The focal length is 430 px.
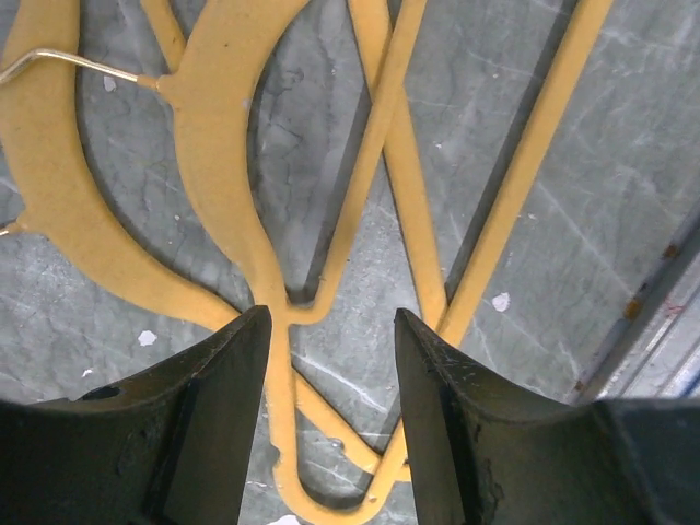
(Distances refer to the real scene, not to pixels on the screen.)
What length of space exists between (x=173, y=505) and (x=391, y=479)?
187 mm

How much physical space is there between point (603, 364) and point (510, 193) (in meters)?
0.140

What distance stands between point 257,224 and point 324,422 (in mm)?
109

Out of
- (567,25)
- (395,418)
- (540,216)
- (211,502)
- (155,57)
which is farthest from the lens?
(395,418)

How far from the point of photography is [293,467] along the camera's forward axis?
218mm

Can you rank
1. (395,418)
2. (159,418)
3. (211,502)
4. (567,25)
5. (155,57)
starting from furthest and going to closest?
1. (395,418)
2. (567,25)
3. (155,57)
4. (211,502)
5. (159,418)

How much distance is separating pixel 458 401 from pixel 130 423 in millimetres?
52

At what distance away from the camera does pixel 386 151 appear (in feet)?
0.528

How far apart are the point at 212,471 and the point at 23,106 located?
0.124m

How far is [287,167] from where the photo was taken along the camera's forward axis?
15.8 centimetres

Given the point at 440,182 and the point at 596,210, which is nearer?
the point at 440,182

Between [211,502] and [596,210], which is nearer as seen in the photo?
[211,502]

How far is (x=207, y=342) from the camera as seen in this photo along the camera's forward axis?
0.365ft

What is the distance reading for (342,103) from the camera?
0.152 m

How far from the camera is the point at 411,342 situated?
11.9 cm

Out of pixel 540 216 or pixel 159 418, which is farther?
pixel 540 216

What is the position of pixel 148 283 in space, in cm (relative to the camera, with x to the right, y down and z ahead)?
(-7.7, 0.7, 16.4)

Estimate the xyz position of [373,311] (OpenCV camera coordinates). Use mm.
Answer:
(11, 21, 193)

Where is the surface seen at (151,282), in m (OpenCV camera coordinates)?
(-0.076, 0.007, 0.164)

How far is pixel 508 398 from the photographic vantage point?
75mm

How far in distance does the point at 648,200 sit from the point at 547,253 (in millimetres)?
53

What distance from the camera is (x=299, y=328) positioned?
19.0 cm

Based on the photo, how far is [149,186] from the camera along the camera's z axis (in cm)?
15.1
